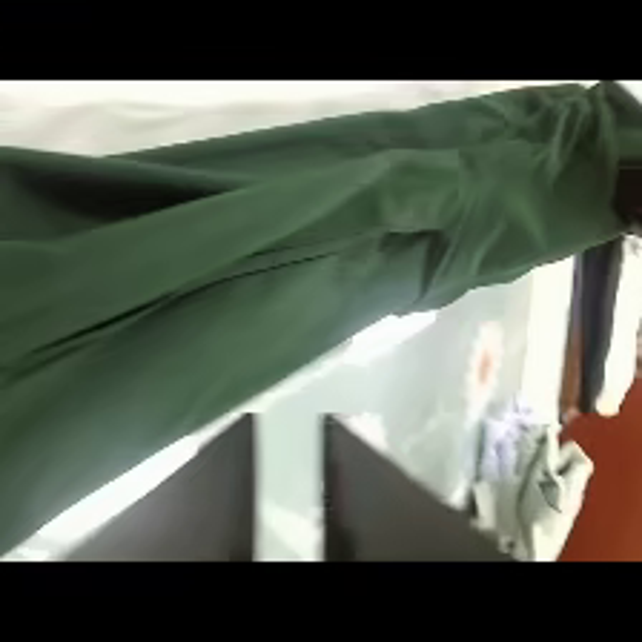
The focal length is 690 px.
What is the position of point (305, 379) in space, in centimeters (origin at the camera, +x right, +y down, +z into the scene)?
(0.4, 3.0, 43.6)

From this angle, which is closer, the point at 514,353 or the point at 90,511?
the point at 90,511

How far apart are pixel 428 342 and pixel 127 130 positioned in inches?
15.04

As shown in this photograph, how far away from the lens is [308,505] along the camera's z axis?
46.9 cm

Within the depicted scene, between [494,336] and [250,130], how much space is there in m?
0.500

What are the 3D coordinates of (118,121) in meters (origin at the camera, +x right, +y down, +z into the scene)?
(-0.072, -0.084, 0.275)

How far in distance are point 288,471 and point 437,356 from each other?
0.790ft

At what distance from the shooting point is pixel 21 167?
23.4 centimetres

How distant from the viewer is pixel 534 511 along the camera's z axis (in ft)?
2.693

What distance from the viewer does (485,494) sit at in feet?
2.732

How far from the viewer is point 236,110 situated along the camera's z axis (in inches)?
13.11

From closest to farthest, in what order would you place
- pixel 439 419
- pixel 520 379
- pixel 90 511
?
pixel 90 511, pixel 439 419, pixel 520 379

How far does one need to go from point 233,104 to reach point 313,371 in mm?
180

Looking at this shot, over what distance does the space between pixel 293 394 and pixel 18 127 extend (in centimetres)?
23.7

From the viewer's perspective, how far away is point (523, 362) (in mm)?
901

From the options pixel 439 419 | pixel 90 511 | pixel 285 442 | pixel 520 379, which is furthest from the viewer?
pixel 520 379

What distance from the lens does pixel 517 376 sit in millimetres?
886

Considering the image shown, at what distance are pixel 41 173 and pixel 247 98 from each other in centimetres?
13.3

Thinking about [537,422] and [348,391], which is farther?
[537,422]

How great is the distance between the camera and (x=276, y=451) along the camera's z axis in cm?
42.2

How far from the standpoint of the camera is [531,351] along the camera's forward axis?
3.044ft

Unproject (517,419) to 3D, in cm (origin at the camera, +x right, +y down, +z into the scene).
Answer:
(28.2, 11.4, 89.2)

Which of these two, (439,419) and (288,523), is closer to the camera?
(288,523)
